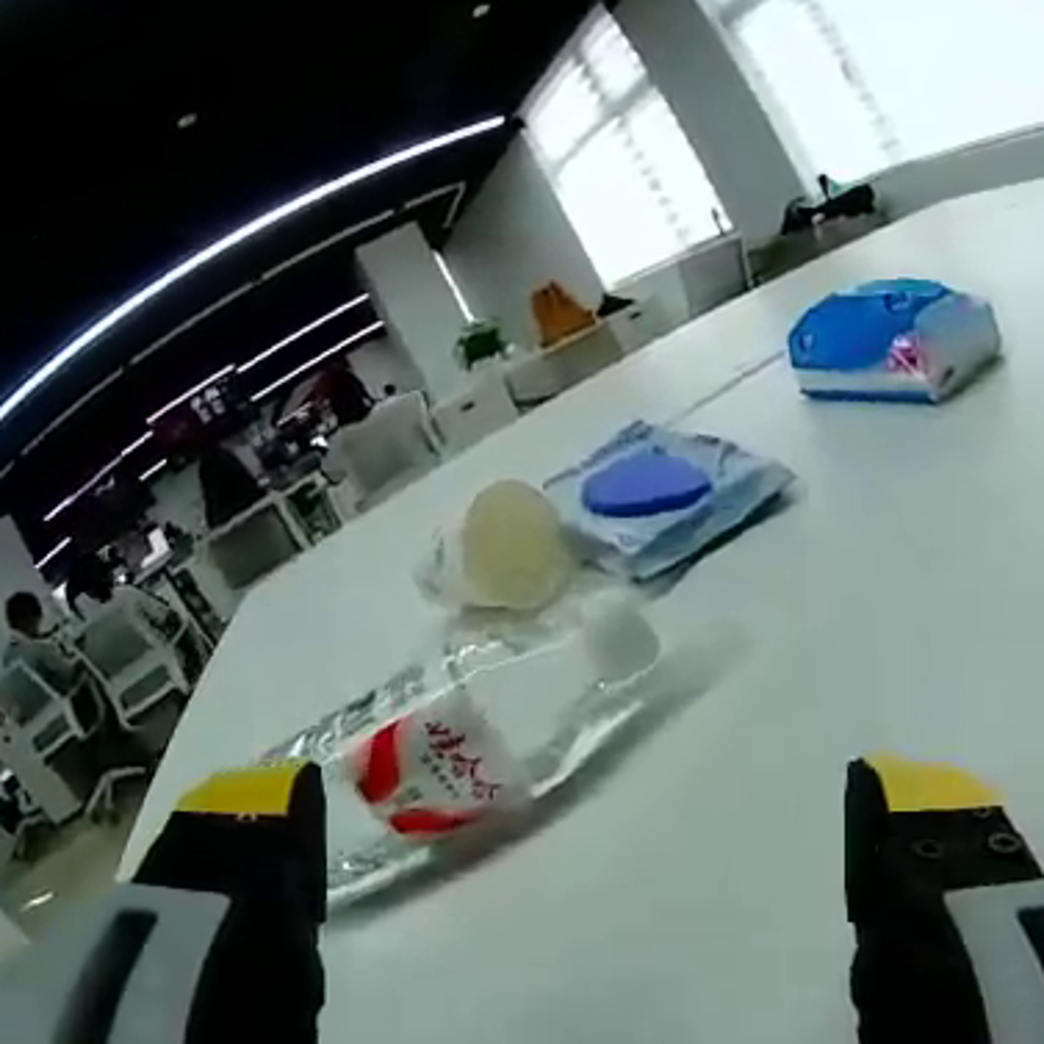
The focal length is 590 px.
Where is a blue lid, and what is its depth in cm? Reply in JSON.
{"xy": [649, 483], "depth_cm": 38.9}
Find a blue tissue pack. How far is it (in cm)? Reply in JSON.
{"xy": [901, 339], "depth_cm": 33.1}
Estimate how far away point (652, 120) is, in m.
3.114
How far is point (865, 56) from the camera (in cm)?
187.0
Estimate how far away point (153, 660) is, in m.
2.209
